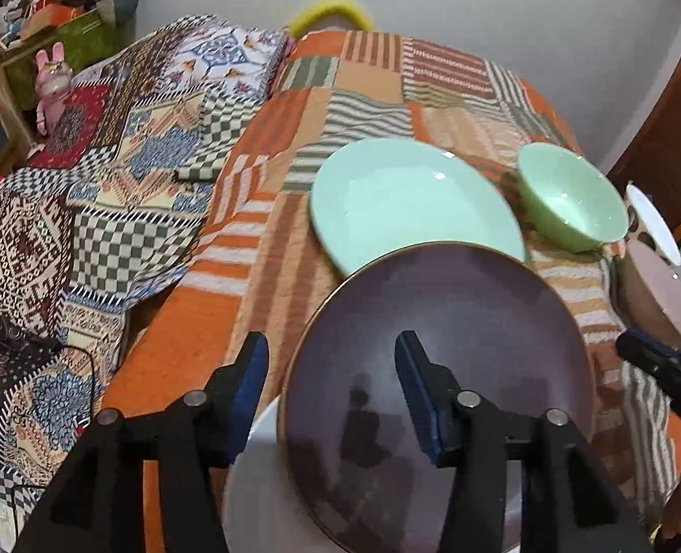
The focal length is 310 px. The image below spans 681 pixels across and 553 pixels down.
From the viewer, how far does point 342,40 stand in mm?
515

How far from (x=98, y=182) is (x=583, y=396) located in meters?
0.549

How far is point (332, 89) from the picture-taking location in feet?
1.391

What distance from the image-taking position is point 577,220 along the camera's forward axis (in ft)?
0.913

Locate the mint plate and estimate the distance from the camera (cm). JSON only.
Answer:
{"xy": [399, 196], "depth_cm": 26.1}

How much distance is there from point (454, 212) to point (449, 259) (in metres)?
0.101

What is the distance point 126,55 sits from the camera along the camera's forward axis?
1.361 ft

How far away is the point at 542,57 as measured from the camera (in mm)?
1057

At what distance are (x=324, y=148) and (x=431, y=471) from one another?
0.281 m

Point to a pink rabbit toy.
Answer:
(52,79)

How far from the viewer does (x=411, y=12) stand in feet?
3.127

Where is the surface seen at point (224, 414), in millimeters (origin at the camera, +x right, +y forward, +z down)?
(-31, 73, 37)

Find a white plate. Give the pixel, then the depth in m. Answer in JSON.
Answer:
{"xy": [252, 515], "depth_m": 0.113}

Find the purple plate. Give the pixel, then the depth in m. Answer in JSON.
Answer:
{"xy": [440, 333], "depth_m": 0.170}

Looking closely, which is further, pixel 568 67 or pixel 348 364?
pixel 568 67

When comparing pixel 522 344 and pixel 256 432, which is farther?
pixel 522 344

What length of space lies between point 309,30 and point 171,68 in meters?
0.933

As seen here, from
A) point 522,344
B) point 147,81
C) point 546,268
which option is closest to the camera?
point 522,344

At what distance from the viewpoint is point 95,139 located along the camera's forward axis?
1.296 ft

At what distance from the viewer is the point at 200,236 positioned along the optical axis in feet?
0.995

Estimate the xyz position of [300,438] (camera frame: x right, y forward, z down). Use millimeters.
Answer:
(-19, 132, 76)
